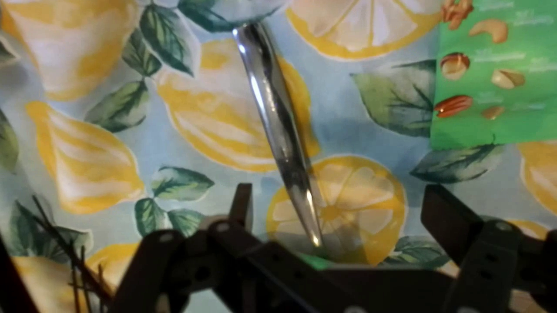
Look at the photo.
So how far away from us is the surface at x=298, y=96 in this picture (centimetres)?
15.7 cm.
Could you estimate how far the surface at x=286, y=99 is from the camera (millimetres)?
156 mm.
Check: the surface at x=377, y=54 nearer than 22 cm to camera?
Yes.
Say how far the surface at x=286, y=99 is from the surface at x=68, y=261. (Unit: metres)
0.191 m.
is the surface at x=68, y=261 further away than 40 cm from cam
No.
